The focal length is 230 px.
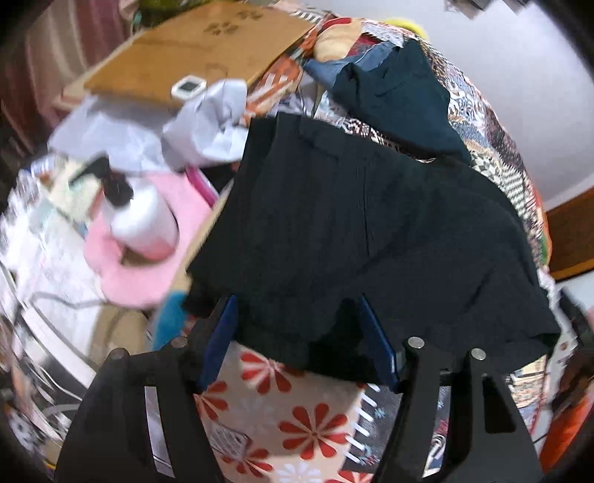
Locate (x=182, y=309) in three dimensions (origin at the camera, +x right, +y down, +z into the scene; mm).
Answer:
(-83, 50, 143)

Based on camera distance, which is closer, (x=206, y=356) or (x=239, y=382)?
(x=206, y=356)

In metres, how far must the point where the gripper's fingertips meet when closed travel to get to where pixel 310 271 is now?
0.019

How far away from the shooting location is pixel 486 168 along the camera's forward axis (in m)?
0.287

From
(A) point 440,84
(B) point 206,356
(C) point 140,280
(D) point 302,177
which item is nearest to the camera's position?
(B) point 206,356

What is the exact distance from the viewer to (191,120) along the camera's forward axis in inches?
8.64

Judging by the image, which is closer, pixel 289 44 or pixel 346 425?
pixel 346 425

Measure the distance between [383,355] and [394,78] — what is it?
0.437 meters

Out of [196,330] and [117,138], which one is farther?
[117,138]

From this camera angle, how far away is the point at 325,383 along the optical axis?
0.115m

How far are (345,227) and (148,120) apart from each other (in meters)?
0.381

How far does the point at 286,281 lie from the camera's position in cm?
13.5

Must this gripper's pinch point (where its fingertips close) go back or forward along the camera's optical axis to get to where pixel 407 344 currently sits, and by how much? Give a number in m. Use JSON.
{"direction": "back", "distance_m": 0.059}

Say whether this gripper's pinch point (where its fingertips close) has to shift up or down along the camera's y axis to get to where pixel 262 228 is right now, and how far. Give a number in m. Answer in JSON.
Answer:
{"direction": "up", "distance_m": 0.042}

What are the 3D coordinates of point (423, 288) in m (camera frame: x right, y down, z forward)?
(0.085, 0.033, 0.136)

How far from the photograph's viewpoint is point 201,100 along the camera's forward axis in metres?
0.214

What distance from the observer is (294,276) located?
0.137 metres

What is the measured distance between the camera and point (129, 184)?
0.165 metres

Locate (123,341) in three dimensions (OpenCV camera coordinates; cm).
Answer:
(-24.5, 14.3, 22.7)

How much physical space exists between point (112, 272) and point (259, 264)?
238 mm

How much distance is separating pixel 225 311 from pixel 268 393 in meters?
0.066

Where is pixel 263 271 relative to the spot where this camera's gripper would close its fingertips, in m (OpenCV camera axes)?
(-0.021, -0.016, 0.007)

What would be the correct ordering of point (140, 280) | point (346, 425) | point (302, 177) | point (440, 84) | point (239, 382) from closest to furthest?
point (346, 425) → point (239, 382) → point (302, 177) → point (140, 280) → point (440, 84)

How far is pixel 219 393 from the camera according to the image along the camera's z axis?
0.369ft

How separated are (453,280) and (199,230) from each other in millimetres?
201

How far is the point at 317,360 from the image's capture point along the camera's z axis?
0.396ft

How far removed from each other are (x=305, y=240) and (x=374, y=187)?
0.069 metres
